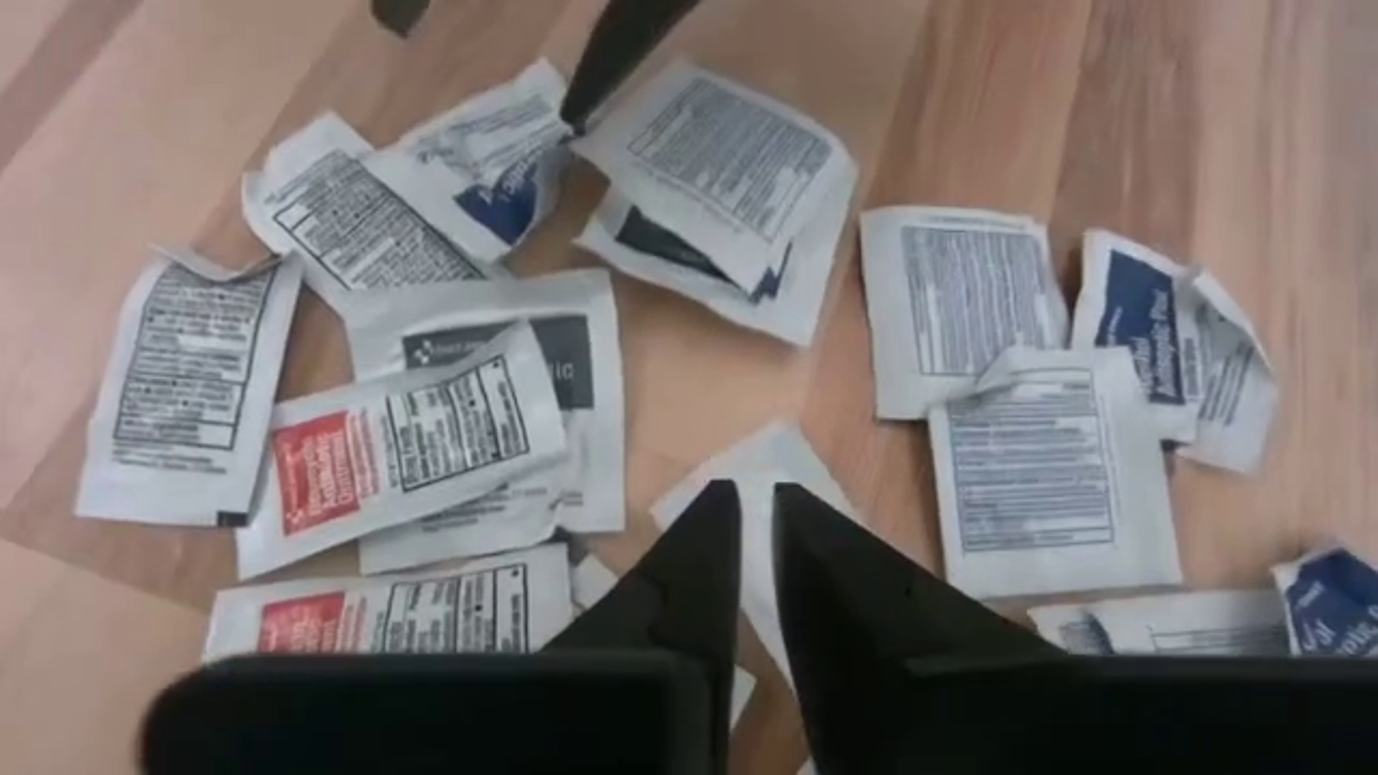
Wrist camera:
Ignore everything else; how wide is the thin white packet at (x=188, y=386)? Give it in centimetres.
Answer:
3.3 centimetres
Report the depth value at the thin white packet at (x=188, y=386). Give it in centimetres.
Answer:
13.1 centimetres
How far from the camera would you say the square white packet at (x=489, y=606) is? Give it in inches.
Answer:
4.7 inches
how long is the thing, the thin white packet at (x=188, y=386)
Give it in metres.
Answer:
0.051 metres
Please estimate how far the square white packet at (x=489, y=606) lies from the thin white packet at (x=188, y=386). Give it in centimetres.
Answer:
7.3 centimetres
